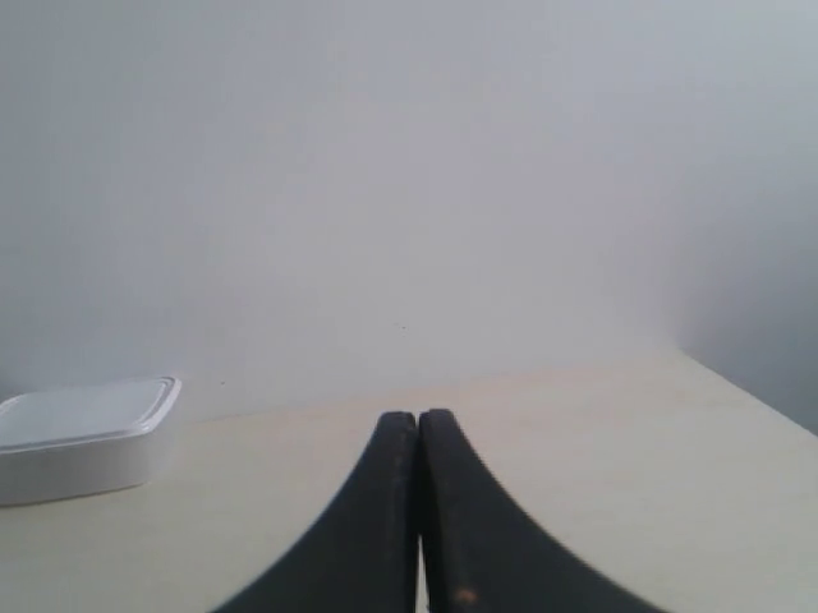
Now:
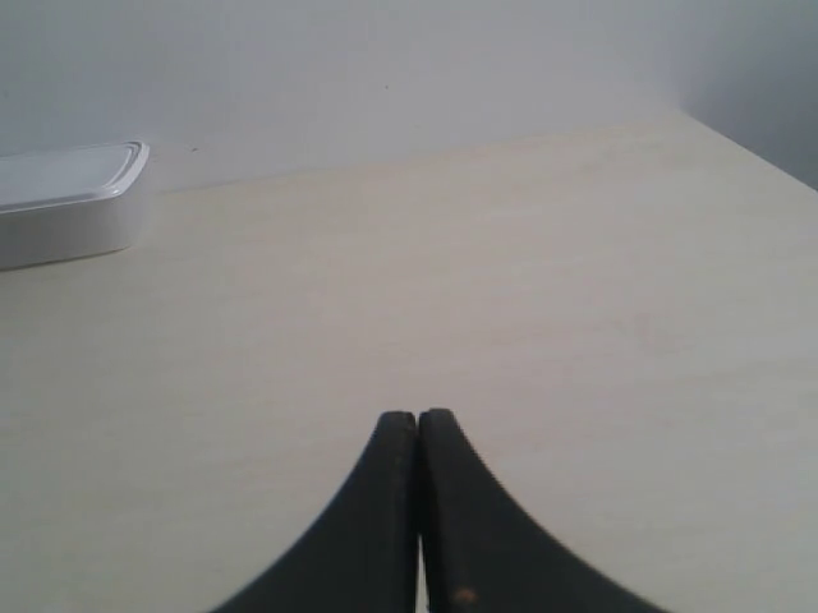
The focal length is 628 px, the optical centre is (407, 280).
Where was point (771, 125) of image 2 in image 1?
[765, 362]
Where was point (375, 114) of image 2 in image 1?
[392, 350]
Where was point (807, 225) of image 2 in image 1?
[808, 470]
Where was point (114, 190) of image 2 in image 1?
[145, 427]
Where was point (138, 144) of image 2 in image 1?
[172, 380]
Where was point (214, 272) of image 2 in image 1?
[232, 510]
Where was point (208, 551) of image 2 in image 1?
out of view
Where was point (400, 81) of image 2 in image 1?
[415, 322]
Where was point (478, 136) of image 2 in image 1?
[488, 369]
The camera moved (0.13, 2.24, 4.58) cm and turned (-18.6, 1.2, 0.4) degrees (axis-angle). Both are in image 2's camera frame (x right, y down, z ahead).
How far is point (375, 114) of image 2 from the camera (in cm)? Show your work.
Same point in image 1: (392, 350)
Lens distortion: small
With the camera's turn undone = (392, 350) rotated by (18.6, -1.2, -0.4) degrees = (378, 144)
Parallax in y = 144 − 114 = 30 px
Pixels from centre = 144 − 280 = -136 px
Depth = (focal length × move down − pixels from centre × move ahead) / parallax = (628 × 2.24 − (-136) × 4.58) / 30 = (1406.72 − (-622.88)) / 30 = 2029.6 / 30 = 67.7 cm
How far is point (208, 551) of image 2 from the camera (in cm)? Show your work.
Same point in image 1: out of view, so can't triangulate
Estimated depth ≈ 30.9 cm
